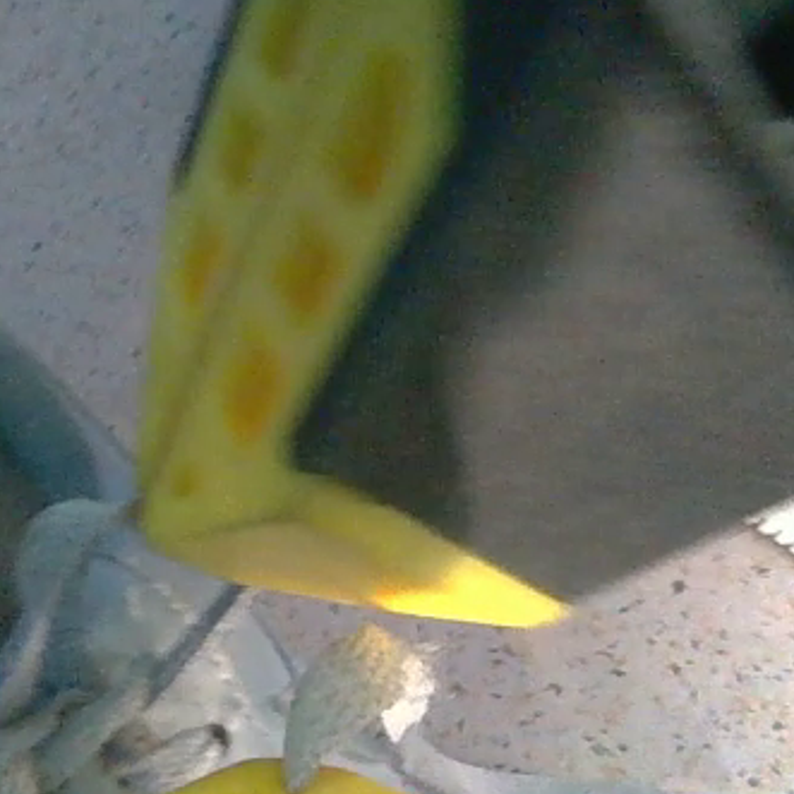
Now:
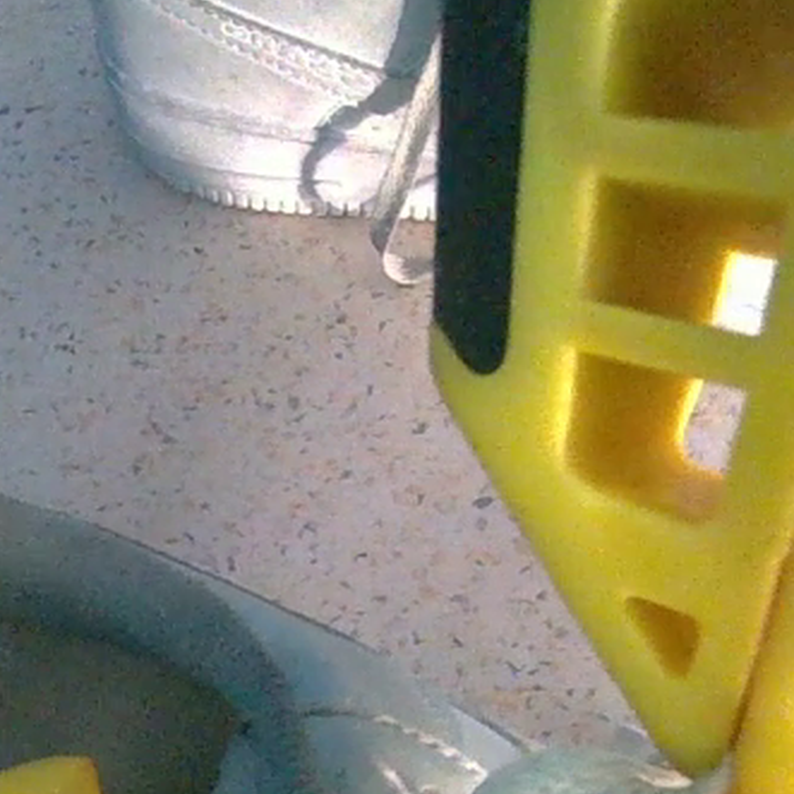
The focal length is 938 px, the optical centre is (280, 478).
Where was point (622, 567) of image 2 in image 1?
moved
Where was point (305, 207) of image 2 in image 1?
hidden
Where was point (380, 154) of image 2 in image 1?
hidden
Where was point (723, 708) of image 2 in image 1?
moved
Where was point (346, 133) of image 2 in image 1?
hidden
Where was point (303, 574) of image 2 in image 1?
hidden
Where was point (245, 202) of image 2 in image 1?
hidden
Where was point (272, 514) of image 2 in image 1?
hidden
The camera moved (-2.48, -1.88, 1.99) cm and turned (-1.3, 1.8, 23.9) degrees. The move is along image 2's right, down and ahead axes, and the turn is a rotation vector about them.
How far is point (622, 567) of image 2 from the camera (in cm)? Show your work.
In image 1: it moved, so can't triangulate
Depth by eye ~ 6.4 cm
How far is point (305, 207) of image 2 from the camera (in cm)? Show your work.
In image 1: hidden, so can't triangulate
Depth by eye ~ 27.8 cm
